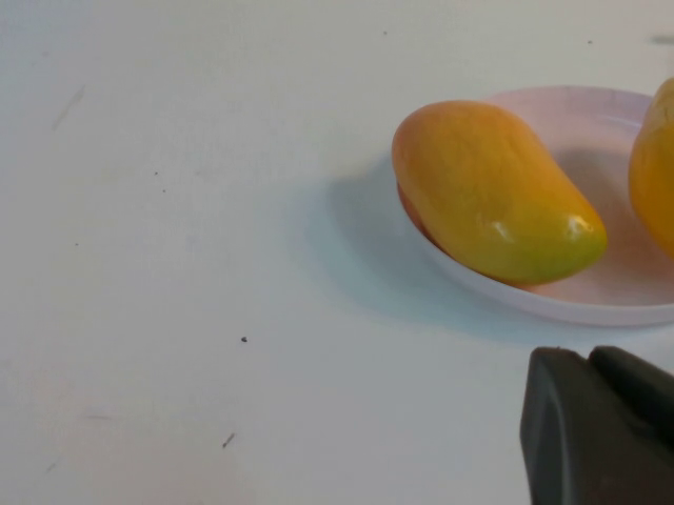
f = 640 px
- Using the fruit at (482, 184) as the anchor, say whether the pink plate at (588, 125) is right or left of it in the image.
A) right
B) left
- A) right
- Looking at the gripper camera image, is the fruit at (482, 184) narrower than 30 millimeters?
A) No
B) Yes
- A) No
